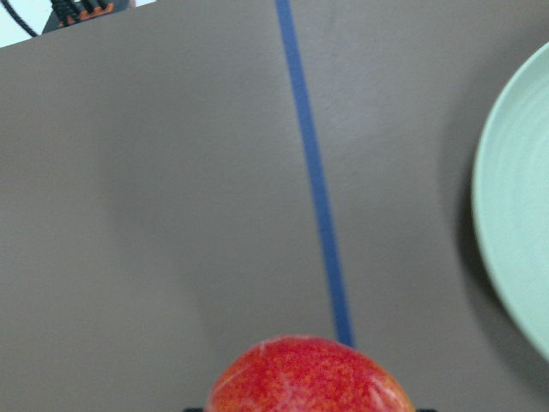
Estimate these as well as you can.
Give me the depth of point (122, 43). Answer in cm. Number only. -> 30.9
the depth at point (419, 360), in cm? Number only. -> 24.2
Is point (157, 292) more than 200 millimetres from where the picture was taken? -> Yes.
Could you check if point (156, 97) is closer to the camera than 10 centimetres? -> No.
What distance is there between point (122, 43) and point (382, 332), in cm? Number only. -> 28.4
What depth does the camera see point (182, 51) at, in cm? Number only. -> 30.1
